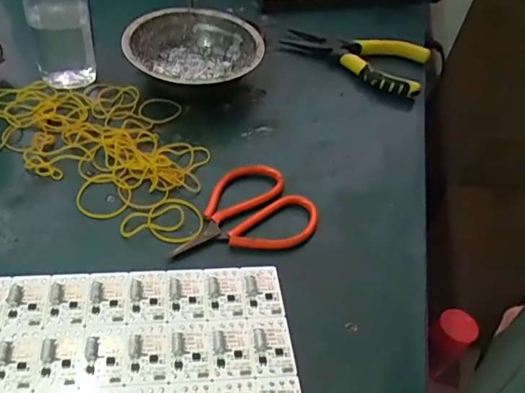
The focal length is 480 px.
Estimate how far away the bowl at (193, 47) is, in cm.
44.5
